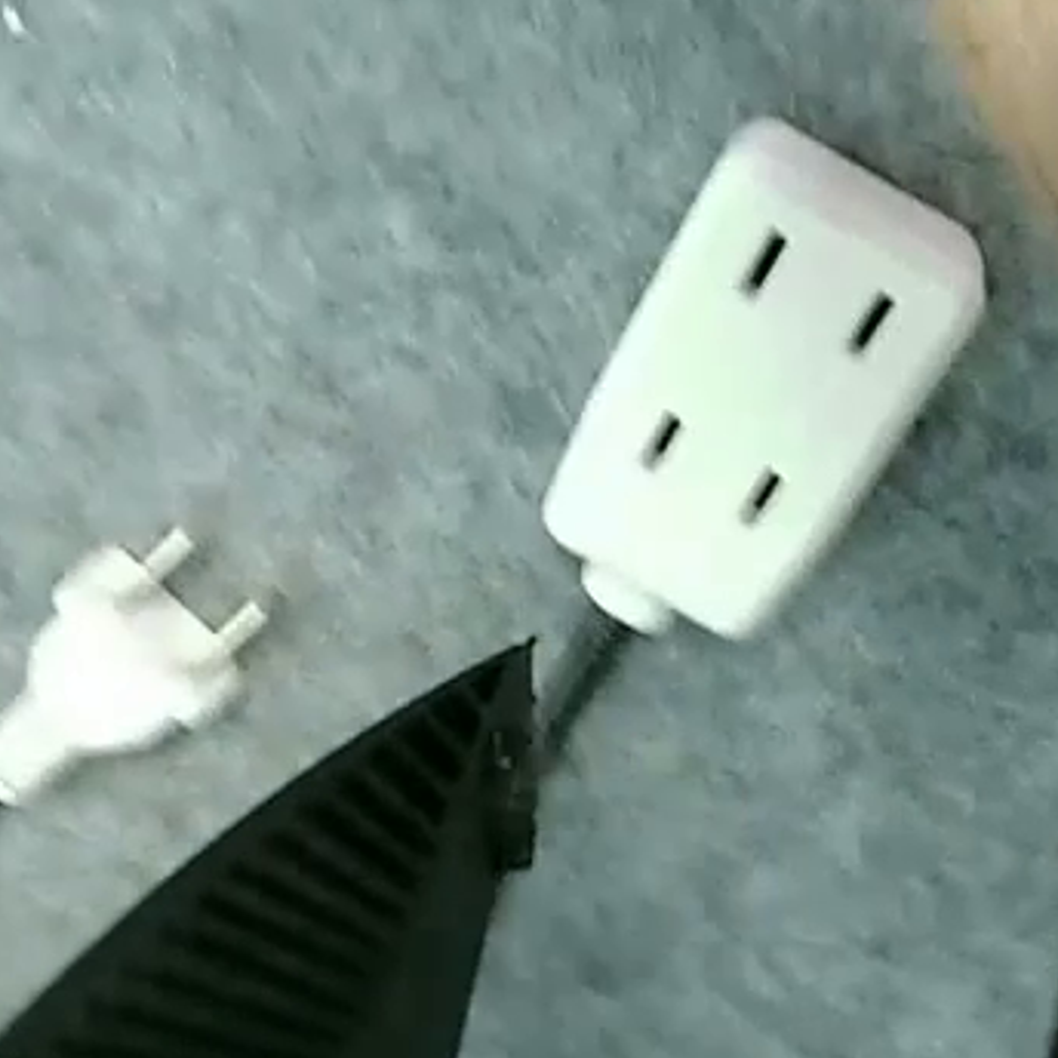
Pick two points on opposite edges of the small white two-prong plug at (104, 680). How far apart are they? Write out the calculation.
True span ≈ 2.1 cm
Endpoints: (48, 626), (165, 739)
Span in the image = √((165 - 48)² + (739 - 626)²) = 163 px
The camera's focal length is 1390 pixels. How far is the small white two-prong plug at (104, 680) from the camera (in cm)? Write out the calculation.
Distance = focal length × true span / span in the image = 1390 × 2.1 / 163 = 17.9 cm
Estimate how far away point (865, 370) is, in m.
0.142
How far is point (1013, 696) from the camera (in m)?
0.167
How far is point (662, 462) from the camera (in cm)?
15.0
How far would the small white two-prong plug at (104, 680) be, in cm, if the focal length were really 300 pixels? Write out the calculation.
Distance = focal length × true span / span in the image = 300 × 2.1 / 163 = 3.9 cm
